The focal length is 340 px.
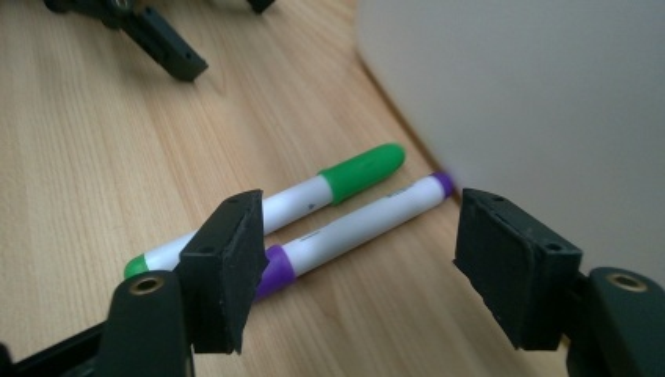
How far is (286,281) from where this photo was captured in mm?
134

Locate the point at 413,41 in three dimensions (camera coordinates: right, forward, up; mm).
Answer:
(39, 165, 71)

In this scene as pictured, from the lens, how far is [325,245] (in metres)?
0.141

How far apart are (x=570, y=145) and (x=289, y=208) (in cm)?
10.6

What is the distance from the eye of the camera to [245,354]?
0.129m

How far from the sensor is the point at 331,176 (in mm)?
157

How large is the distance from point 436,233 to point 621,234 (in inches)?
2.87

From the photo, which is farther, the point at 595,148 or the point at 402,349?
the point at 402,349

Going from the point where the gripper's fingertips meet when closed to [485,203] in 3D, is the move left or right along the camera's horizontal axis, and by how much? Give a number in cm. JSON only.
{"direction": "right", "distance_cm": 3.1}

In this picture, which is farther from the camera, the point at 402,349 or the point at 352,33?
the point at 352,33

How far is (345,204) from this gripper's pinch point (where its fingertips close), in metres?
0.056

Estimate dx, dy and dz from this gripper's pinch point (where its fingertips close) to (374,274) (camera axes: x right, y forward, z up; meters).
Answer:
(0.010, 0.039, -0.031)

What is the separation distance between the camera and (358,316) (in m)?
0.141

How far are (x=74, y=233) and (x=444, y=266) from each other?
164mm

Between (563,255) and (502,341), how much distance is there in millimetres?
95

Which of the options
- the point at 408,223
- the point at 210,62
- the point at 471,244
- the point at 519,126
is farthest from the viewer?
the point at 210,62

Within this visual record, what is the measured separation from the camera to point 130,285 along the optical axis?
64mm

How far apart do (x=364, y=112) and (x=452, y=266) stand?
10.1 cm

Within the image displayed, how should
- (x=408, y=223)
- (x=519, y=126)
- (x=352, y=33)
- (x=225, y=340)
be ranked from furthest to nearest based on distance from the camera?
(x=352, y=33), (x=408, y=223), (x=519, y=126), (x=225, y=340)

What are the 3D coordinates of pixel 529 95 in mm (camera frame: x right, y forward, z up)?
(67, 115, 32)

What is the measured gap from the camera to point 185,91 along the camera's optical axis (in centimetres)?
20.0

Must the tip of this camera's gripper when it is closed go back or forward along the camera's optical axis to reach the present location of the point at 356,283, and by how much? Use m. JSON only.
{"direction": "forward", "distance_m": 0.036}

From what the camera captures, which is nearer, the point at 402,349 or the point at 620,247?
the point at 620,247

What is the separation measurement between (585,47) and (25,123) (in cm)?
24.3

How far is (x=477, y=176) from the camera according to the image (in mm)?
153

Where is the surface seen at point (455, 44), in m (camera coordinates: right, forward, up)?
(0.051, 0.139, 0.059)

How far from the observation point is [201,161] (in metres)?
0.175
